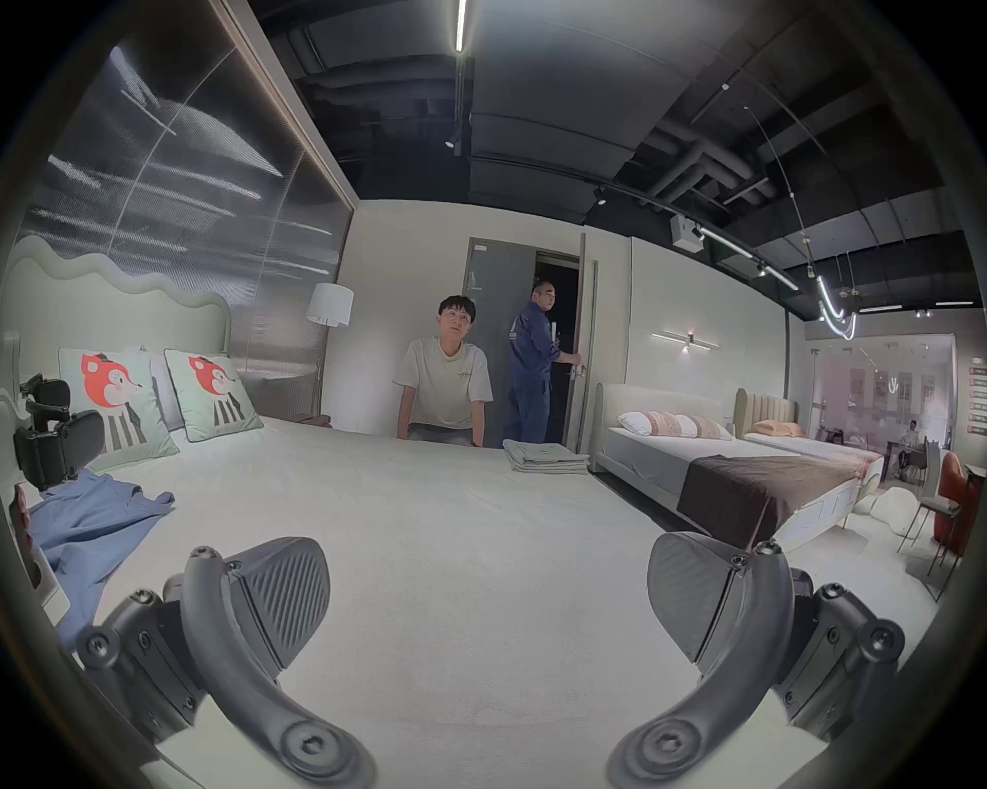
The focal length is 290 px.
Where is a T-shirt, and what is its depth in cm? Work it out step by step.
Position in the image: (447, 382)
Endpoints: (396, 375), (491, 390)
Size in the image = sqrt((491 - 396)^2 + (390 - 375)^2) = 96 px
True size ≈ 50.1 cm
Distance = focal length * true size / size in the image = 290 * 50.1 / 96 = 151.3 cm
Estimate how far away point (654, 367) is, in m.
3.04
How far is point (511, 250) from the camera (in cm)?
284.2
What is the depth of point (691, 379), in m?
3.11
